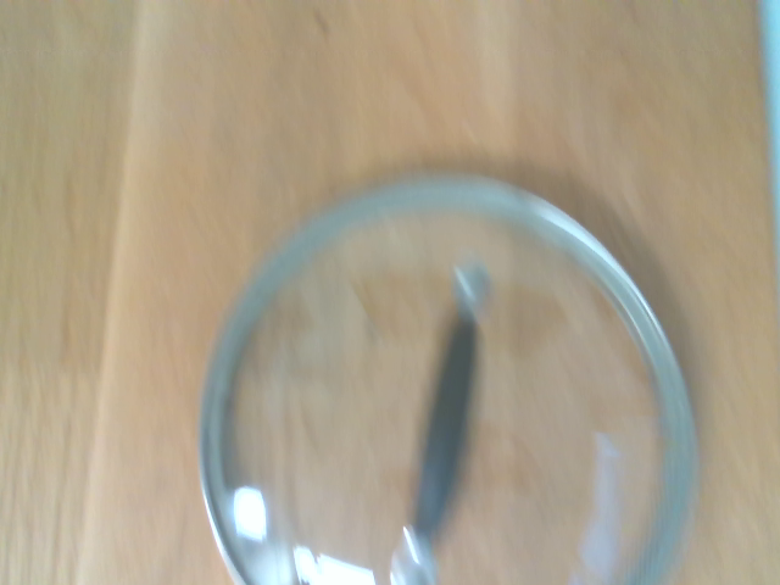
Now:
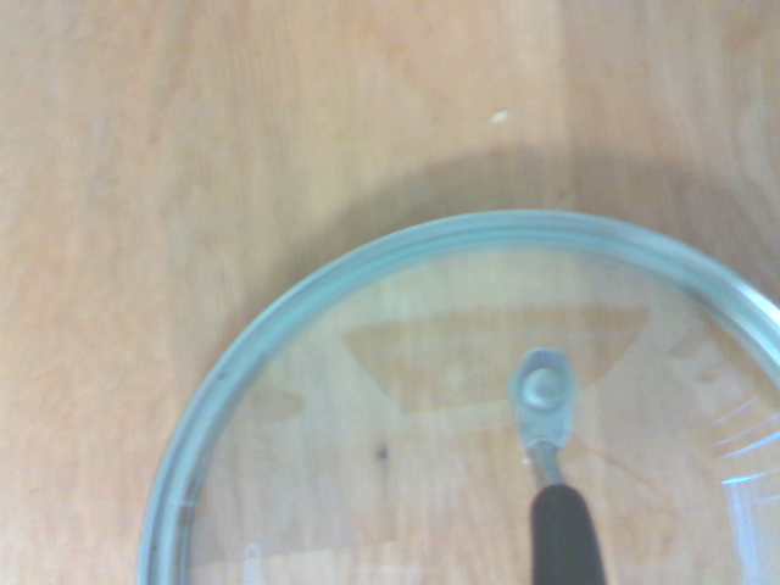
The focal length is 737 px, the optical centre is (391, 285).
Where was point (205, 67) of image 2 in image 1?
[302, 80]
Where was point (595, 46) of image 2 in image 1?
[538, 105]
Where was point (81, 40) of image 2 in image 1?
[232, 53]
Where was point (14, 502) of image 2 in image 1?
[133, 319]
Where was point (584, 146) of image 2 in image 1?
[522, 162]
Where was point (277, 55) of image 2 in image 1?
[346, 79]
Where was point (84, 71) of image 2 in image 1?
[230, 70]
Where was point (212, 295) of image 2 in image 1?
[280, 213]
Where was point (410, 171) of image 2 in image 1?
[414, 159]
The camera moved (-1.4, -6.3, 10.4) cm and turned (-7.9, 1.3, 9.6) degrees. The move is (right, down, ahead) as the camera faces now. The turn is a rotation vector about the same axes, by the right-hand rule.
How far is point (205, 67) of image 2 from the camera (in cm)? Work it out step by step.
In image 1: (302, 80)
Lens distortion: small
Without the rotation = (302, 80) rotated by (7.9, -1.3, -9.6) degrees = (237, -15)
Shift in y = -15 - 67 = -82 px
Pixels from centre = -15 - 285 = -300 px
Depth = (focal length * move down - pixels from centre * move ahead) / shift = (737 * (-6.3) - (-300) * 10.4) / (-82) = (-4643.1 - (-3120)) / (-82) = -1523.1 / (-82) = 18.6 cm
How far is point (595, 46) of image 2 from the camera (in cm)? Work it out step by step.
In image 1: (538, 105)
Lens distortion: small
Without the rotation = (538, 105) rotated by (7.9, -1.3, -9.6) degrees = (485, -28)
Shift in x = 485 - 595 = -110 px
Pixels from centre = 485 - 391 = 94 px
Depth = (focal length * move right - pixels from centre * move ahead) / shift = (737 * (-1.4) - 94 * 10.4) / (-110) = (-1031.8 - 977.6) / (-110) = -2009.4 / (-110) = 18.3 cm
